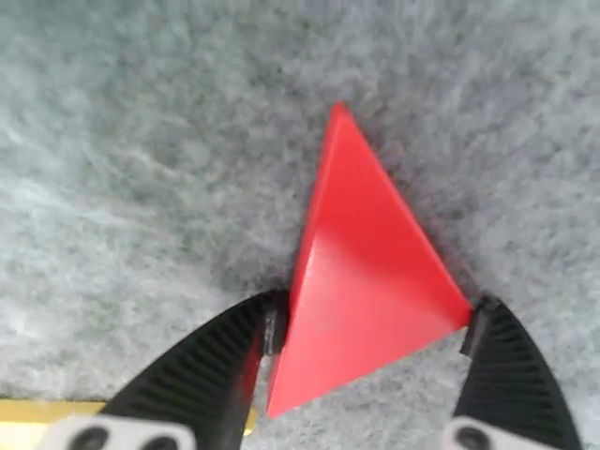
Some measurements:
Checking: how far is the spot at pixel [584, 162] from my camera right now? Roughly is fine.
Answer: Close to 4 inches.
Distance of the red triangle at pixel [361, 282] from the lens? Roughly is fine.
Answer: Approximately 4 inches.
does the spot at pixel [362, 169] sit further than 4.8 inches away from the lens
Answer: no
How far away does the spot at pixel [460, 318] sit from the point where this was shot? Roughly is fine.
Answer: Roughly 4 inches.
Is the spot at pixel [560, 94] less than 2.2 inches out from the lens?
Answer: no
